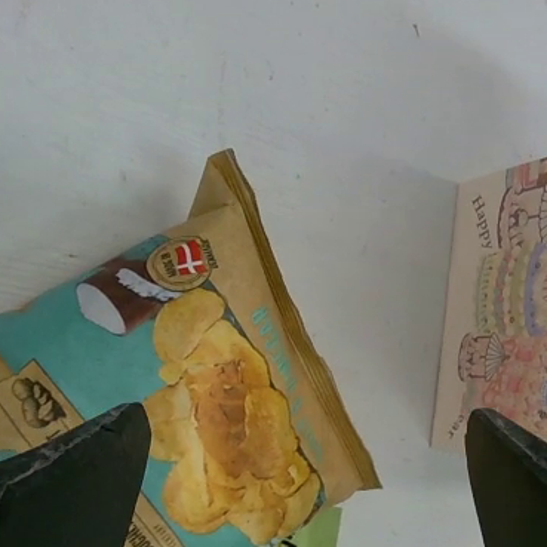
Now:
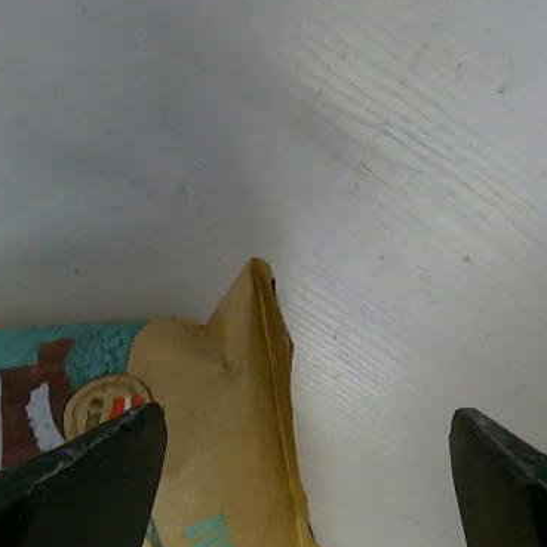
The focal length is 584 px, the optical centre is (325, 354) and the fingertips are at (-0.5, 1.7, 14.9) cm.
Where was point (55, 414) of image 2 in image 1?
[142, 274]
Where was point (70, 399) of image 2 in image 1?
[146, 264]
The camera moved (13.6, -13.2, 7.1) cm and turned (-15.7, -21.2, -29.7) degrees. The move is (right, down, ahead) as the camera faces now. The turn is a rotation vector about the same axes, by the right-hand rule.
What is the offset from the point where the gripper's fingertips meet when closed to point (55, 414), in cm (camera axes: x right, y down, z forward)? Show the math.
Same point in image 1: (142, 274)
Lens distortion: small
Without the rotation = (142, 274) rotated by (15.7, 21.2, 29.7) degrees = (460, 80)
Parallax in x = 460 - 55 = 405 px
Pixels from centre = 460 - 325 = 135 px
Depth = (focal length × move right - pixels from centre × move ahead) / parallax = (584 × 13.6 - 135 × 7.1) / 405 = (7942.4 - 958.5) / 405 = 6983.9 / 405 = 17.2 cm
Right of the camera = (x - centre x) × depth / focal length = (55 - 325) × 17.2 / 584 = -8.0 cm
Down from the camera = (y - centre y) × depth / focal length = (414 - 354) × 17.2 / 584 = 1.8 cm
From the fingertips = (right, down, depth) - fingertips = (-8.0, 1.8, 17.2) - (-0.5, 1.7, 14.9) = (-7.5, 0.1, 2.3) cm
Between the fingers? no
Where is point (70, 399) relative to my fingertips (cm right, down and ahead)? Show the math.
Same point in image 1: (146, 264)
Lens distortion: small
Without the rotation = (146, 264) rotated by (15.7, 21.2, 29.7) degrees = (469, 71)
Parallax in x = 469 - 70 = 399 px
Pixels from centre = 469 - 325 = 144 px
Depth = (focal length × move right - pixels from centre × move ahead) / parallax = (584 × 13.6 - 144 × 7.1) / 399 = (7942.4 - 1022.4) / 399 = 6920 / 399 = 17.3 cm
Right of the camera = (x - centre x) × depth / focal length = (70 - 325) × 17.3 / 584 = -7.6 cm
Down from the camera = (y - centre y) × depth / focal length = (399 - 354) × 17.3 / 584 = 1.3 cm
From the fingertips = (right, down, depth) - fingertips = (-7.6, 1.3, 17.3) - (-0.5, 1.7, 14.9) = (-7.1, -0.4, 2.4) cm
Between the fingers? no
